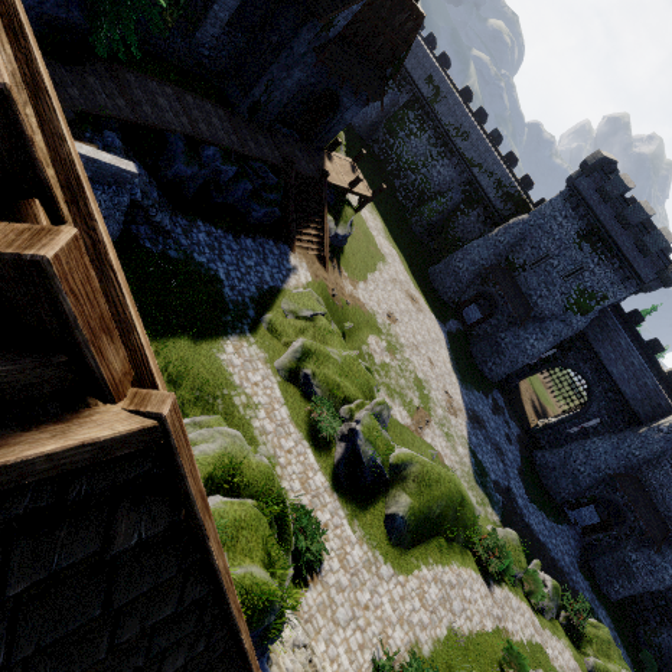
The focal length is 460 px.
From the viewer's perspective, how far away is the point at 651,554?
3638cm

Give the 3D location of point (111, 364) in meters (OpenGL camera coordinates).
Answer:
(-0.69, -0.08, -1.40)

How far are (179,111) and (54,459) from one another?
844 inches

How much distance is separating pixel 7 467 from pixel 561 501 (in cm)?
4591

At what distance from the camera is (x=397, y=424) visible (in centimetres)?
2712

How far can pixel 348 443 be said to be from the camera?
60.0 feet

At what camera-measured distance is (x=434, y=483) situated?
64.4 feet

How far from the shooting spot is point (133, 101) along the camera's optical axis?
17.3 m

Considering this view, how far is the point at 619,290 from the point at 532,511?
1845 cm

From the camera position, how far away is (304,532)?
14681 mm

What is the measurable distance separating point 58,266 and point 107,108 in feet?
60.5

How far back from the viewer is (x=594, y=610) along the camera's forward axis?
34.8 metres

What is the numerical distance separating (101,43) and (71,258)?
18.8 meters

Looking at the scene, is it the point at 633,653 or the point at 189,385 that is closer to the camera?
the point at 189,385

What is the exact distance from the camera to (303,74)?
875 inches

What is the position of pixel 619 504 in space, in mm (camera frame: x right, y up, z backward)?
(22766, -13494, -37930)

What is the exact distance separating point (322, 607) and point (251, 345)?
9423 millimetres

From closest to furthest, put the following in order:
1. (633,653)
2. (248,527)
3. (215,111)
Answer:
(248,527) < (215,111) < (633,653)

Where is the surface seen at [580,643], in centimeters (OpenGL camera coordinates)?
(1348, -1700, -2618)

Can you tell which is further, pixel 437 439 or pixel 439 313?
pixel 439 313

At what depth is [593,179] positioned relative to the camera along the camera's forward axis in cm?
3674

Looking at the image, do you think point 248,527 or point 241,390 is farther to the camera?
point 241,390

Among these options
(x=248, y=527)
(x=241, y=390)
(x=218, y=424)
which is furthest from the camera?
(x=241, y=390)
